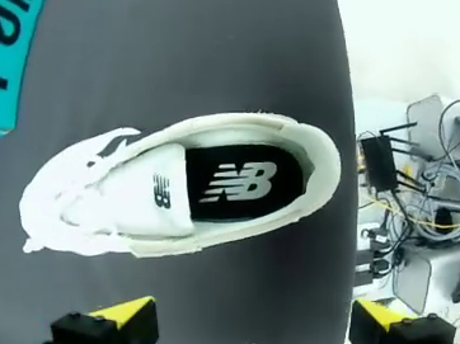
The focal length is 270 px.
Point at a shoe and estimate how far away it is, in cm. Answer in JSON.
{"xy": [202, 183], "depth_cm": 19.9}
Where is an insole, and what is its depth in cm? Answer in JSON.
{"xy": [236, 183], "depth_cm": 20.0}
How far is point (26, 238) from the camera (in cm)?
24.8
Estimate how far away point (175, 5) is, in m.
0.222
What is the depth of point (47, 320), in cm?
26.4
